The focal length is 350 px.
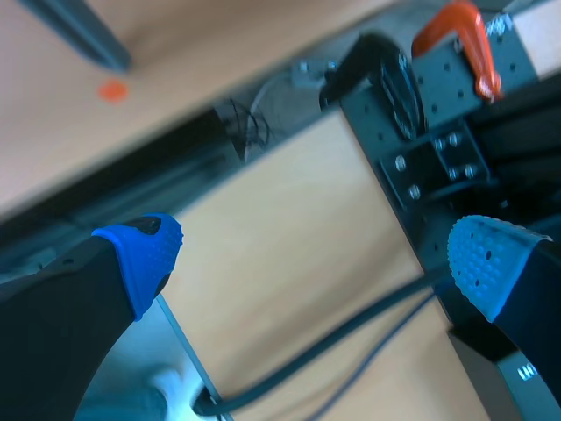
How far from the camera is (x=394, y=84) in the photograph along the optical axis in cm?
31.5

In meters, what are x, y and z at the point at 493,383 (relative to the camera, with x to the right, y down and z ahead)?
(0.180, 0.143, 0.292)

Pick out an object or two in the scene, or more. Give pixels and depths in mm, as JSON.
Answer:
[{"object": "orange clamp", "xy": [460, 36], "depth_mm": 325}]

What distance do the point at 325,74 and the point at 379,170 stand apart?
773 mm

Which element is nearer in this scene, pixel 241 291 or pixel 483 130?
pixel 483 130

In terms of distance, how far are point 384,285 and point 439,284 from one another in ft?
0.177

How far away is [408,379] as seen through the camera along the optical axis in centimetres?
34.5

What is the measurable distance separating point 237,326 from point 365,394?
147mm

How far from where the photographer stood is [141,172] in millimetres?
474

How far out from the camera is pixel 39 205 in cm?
45.4

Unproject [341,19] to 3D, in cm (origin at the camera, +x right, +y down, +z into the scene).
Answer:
(5.8, -19.8, 34.3)

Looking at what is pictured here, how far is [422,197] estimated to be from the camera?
320 mm

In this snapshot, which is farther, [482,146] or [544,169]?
[482,146]

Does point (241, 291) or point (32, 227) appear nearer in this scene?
point (241, 291)

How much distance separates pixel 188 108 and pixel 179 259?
0.147 meters

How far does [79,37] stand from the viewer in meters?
0.275

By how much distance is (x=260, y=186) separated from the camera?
1.079 feet

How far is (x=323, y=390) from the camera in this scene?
0.341 meters
